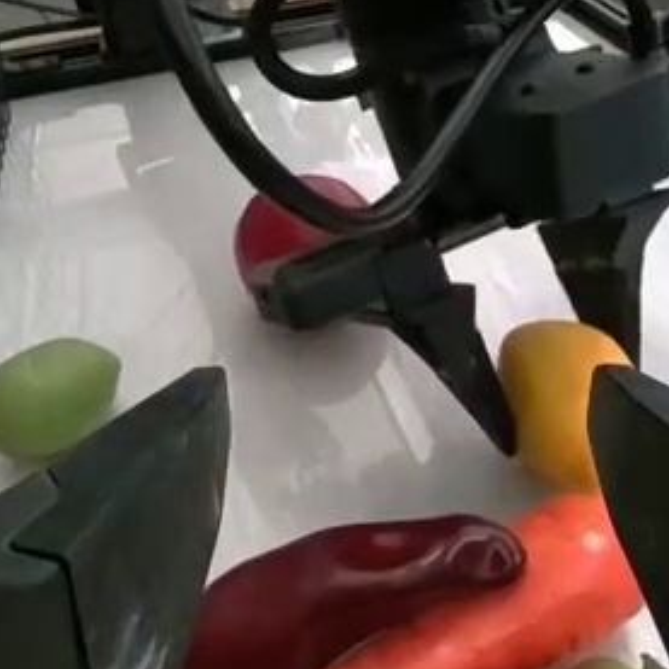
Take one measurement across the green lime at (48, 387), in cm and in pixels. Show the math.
True span ≈ 4.8 cm
Edges: (26, 456), (64, 339)
Span in the image = √((64 - 26)² + (456 - 339)²) = 123 px
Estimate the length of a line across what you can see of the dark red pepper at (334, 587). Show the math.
True span ≈ 3.1 cm
Edges: (308, 537), (361, 640)
Span in the image = √((361 - 308)² + (640 - 537)²) = 116 px
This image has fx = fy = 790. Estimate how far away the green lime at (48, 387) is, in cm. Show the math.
Distance = focal length × true span / span in the image = 790 × 4.8 / 123 = 30.8 cm
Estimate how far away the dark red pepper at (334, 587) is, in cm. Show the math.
Distance = focal length × true span / span in the image = 790 × 3.1 / 116 = 21.1 cm
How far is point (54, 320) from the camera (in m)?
0.400
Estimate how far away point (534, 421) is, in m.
0.274
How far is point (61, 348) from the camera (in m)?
0.318
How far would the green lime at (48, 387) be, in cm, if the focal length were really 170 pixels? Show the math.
Distance = focal length × true span / span in the image = 170 × 4.8 / 123 = 6.6 cm
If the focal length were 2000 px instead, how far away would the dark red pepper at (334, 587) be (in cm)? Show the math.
Distance = focal length × true span / span in the image = 2000 × 3.1 / 116 = 53.4 cm
